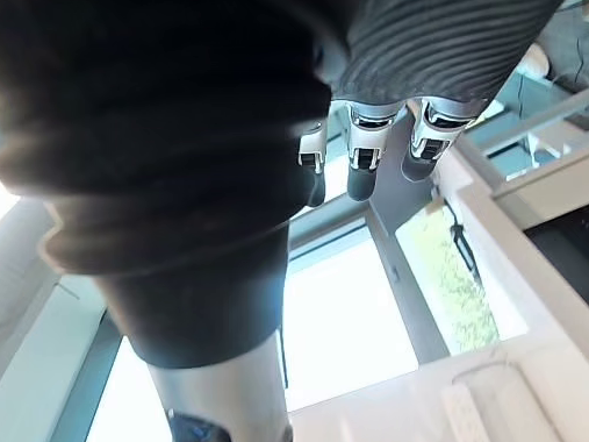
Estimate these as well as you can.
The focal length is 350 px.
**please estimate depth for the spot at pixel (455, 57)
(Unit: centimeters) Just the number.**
9.4

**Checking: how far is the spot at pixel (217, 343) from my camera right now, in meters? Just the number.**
0.059

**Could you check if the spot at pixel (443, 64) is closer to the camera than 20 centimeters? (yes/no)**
Yes

